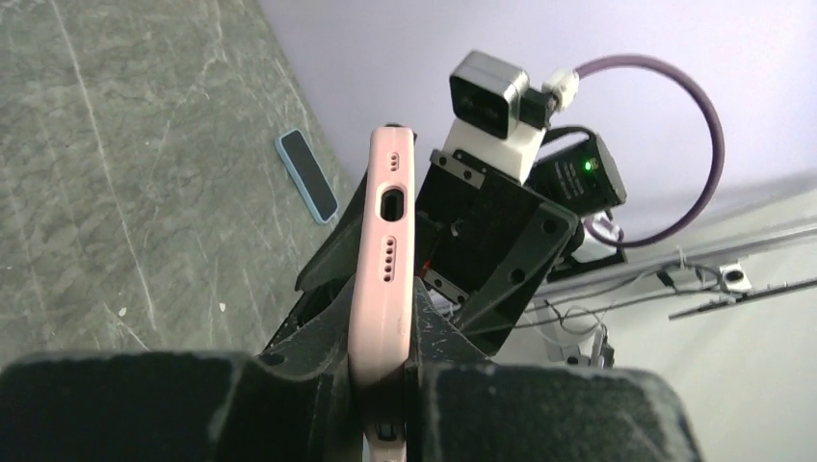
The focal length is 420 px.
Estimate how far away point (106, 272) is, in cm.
33.9
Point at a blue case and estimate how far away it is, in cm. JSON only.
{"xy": [279, 144], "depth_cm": 61.9}
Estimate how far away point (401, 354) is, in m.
0.08
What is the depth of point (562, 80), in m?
0.25
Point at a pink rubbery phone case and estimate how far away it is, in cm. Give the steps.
Pixel: (383, 279)
Edge pixels: (353, 292), (412, 295)
Size in the image = sqrt((412 - 353)**2 + (295 - 292)**2) = 59 px
True size ~ 1.3 cm
Distance = focal length * true size / size in the image = 420 * 1.3 / 59 = 9.3 cm
